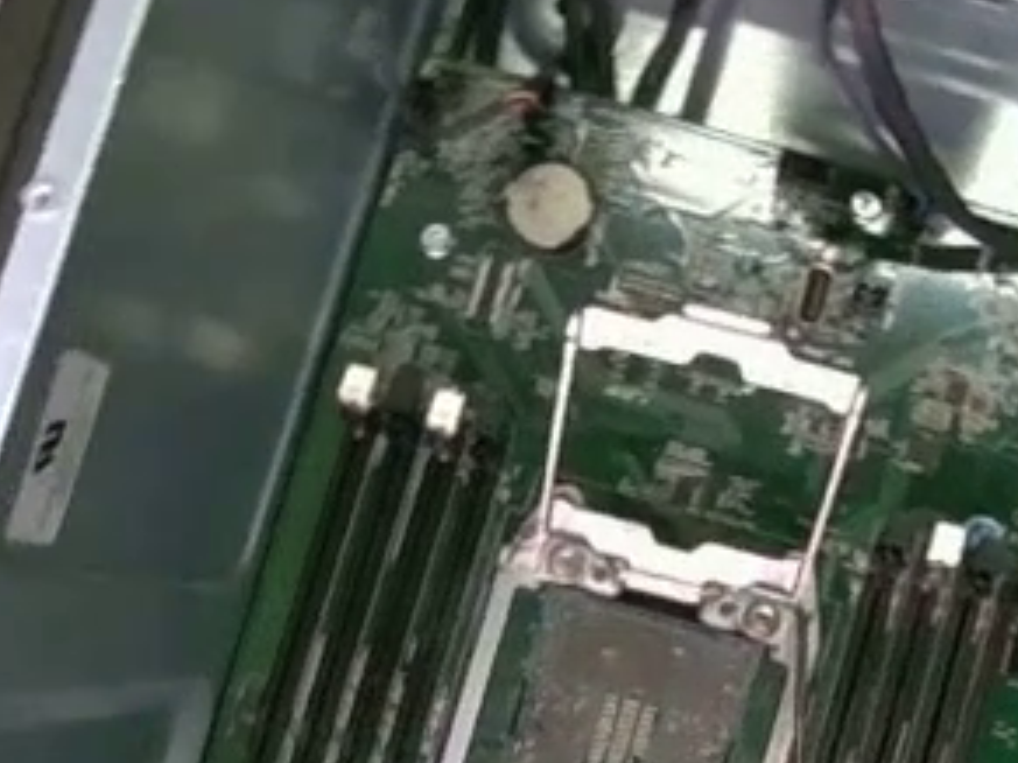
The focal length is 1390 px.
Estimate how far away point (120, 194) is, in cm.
19.5
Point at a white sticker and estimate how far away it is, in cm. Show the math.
Position in the image: (61, 442)
Endpoints: (28, 543), (87, 356)
Span in pixels = √((87 − 28)² + (543 − 356)²) = 196 px
True span ≈ 3.0 cm
Depth = focal length × true span ÷ span in pixels = 1390 × 3.0 ÷ 196 = 21.3 cm
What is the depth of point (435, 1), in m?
0.33
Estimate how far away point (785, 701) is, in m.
0.32
